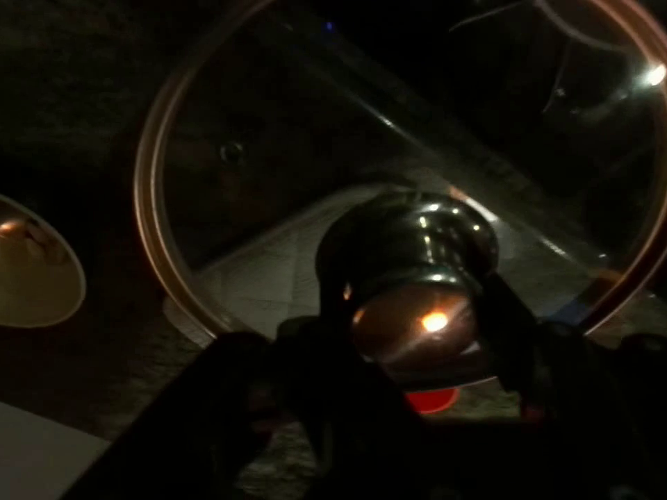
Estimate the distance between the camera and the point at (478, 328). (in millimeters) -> 155 millimetres
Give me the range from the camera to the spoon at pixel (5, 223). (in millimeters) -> 318 millimetres
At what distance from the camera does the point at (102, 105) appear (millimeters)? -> 296 millimetres
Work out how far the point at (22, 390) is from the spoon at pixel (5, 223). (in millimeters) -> 265 millimetres
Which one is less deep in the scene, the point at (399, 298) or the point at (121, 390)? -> the point at (399, 298)
